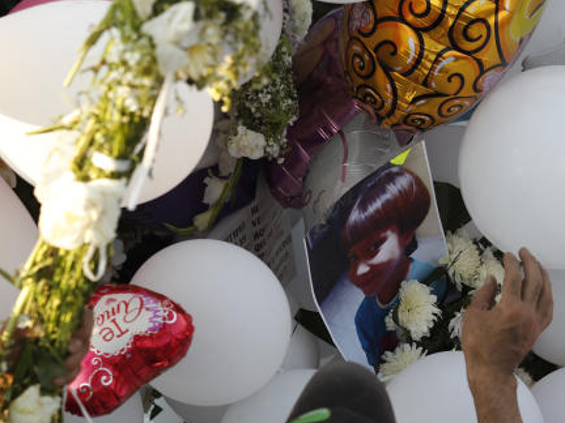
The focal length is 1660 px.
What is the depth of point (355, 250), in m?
2.032
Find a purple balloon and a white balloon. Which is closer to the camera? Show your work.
Purple balloon: at (313, 109), depth ≈ 215.5 cm
White balloon: at (45, 93), depth ≈ 171.5 cm
Compare the depths: 171.5 < 215.5
Closer: white balloon
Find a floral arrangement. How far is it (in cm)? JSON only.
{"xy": [434, 312], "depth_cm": 214.0}
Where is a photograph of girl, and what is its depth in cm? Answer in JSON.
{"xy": [376, 257], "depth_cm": 205.7}
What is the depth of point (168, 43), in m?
1.479
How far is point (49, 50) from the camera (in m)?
1.713
